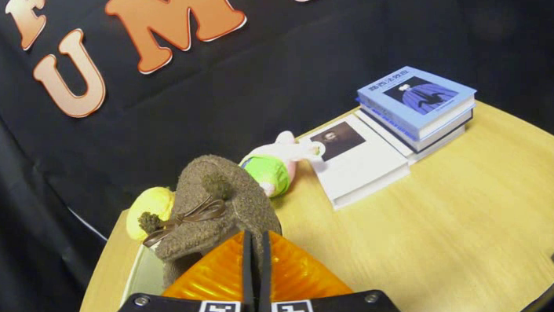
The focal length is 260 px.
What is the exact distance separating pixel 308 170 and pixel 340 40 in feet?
1.525

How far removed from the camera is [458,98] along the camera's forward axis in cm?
38.2

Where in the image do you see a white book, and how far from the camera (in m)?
(360, 162), 0.494 m

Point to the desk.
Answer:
(478,240)

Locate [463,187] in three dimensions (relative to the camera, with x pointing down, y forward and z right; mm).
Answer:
(73, 351, 316)

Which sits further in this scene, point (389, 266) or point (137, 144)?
point (137, 144)

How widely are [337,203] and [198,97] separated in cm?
52.0

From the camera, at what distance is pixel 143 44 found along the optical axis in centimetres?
59.9

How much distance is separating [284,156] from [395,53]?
59.1 cm

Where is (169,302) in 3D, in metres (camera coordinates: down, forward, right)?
(0.059, 0.069, -0.035)

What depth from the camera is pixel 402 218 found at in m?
0.379

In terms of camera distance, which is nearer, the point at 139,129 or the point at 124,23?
the point at 124,23

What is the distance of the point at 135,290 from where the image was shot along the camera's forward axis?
25.4 centimetres

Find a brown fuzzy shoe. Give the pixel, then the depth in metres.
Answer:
[211,209], 0.156 metres

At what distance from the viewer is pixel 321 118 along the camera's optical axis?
81.7 cm

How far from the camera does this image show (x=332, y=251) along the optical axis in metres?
0.392

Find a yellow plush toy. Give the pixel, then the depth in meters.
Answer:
(151, 204), 0.561 meters

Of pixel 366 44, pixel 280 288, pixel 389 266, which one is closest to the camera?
pixel 280 288

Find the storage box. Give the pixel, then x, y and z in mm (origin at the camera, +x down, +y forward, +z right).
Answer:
(143, 276), at (197, 283, -176)

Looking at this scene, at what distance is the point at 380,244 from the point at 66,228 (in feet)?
3.577

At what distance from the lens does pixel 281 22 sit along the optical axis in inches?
25.19

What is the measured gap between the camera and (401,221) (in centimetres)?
37.6
